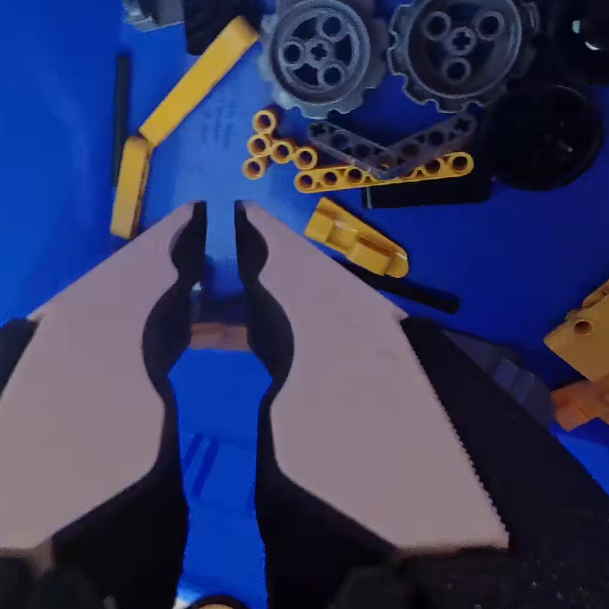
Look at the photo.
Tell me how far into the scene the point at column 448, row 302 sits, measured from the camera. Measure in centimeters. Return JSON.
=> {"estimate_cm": 21.2}
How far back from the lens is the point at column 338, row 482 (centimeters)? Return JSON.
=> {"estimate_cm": 7.3}
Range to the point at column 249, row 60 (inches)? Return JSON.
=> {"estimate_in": 7.3}
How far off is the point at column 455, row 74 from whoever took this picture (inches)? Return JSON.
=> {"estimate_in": 6.9}
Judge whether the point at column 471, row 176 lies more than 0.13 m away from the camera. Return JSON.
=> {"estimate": true}
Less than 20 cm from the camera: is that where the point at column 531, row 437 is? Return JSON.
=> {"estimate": true}
